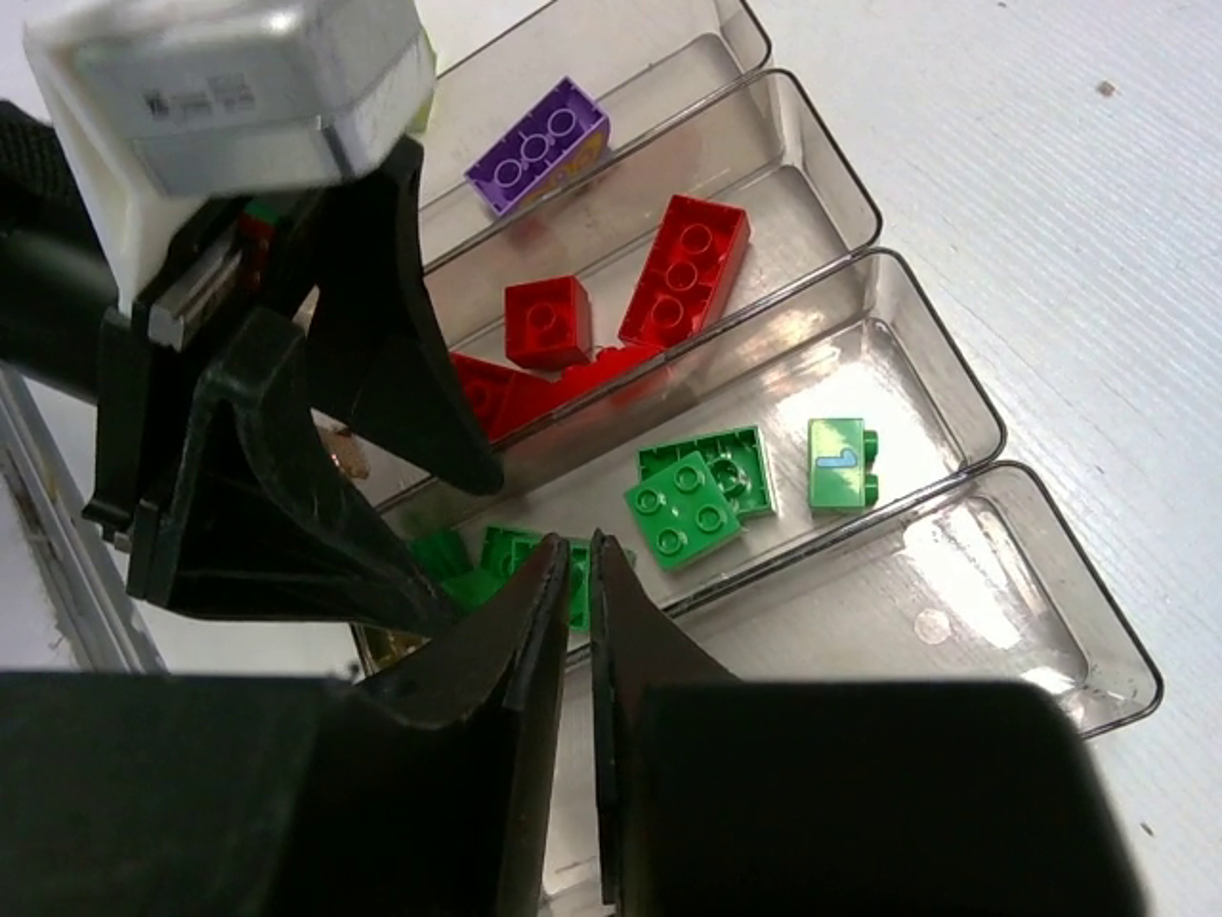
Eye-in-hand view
[request] If this photo were flipped upside down, would the purple plastic brick at (x=562, y=134) appear below the small yellow-green studded plastic brick at (x=680, y=507)?
(1) no
(2) yes
[reply] (2) yes
[request] Scrolling through this picture from its lower end, which of the purple plastic brick at (x=562, y=134) or the small yellow-green studded plastic brick at (x=680, y=507) do you come across first?
(1) the purple plastic brick
(2) the small yellow-green studded plastic brick
[reply] (2) the small yellow-green studded plastic brick
